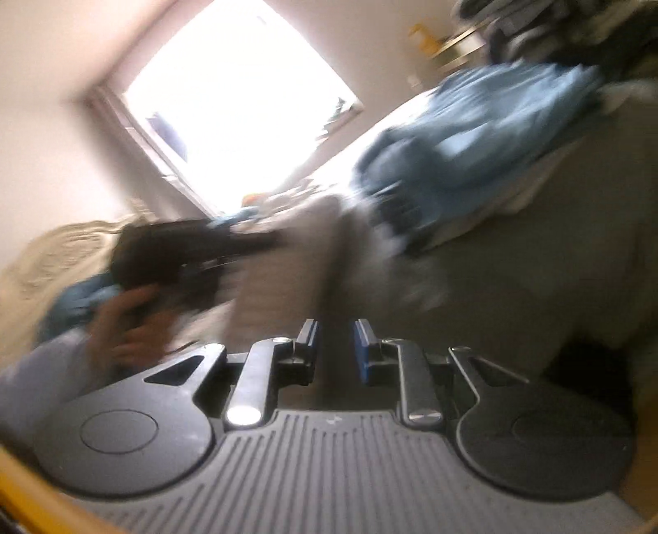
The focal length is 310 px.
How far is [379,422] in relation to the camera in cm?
6.1

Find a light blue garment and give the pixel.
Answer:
[485, 127]

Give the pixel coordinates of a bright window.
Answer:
(238, 86)

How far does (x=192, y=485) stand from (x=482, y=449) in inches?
2.21

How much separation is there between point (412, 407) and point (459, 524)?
32mm

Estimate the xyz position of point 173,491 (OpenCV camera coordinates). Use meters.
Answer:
(-0.029, 0.038, 0.040)

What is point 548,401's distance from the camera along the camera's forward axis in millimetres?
58

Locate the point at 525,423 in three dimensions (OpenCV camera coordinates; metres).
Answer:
(0.042, 0.032, 0.053)

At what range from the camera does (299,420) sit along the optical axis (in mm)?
62

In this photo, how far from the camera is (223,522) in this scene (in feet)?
0.117

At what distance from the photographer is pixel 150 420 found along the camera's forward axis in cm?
5.5

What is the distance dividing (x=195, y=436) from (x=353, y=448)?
0.033 m

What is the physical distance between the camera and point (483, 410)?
2.38 inches

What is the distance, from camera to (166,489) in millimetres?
40

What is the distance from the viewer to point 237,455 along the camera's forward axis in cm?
5.1

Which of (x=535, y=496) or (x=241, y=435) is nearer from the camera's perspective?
(x=535, y=496)
